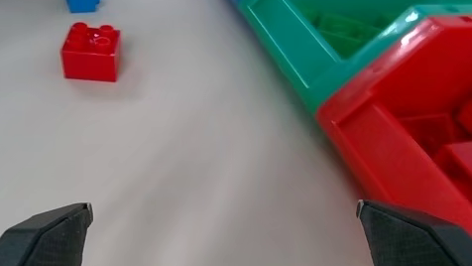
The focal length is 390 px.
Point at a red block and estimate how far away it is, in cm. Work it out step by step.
Pixel: (89, 52)
Edges: (62, 49), (119, 53)
Size in pixels = sqrt((119 - 62)^2 + (53 - 49)^2) = 57 px
Actual size ≈ 3.4 cm
Distance from the camera = focal length * actual size / size in pixels = 390 * 3.4 / 57 = 23.3 cm
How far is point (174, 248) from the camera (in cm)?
18.0
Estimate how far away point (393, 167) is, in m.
0.174
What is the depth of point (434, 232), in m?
0.074
